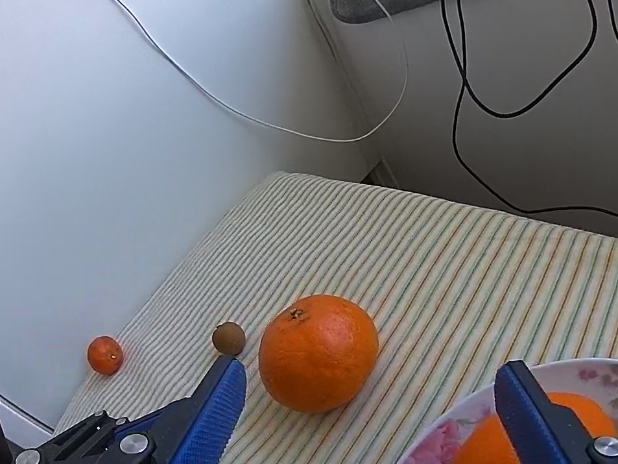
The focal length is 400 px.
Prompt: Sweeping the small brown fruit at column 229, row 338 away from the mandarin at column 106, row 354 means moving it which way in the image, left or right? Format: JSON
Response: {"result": "right"}

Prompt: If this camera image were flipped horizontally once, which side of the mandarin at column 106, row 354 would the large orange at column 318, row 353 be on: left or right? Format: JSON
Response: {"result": "left"}

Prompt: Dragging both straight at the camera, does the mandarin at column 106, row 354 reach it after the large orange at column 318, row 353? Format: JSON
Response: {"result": "yes"}

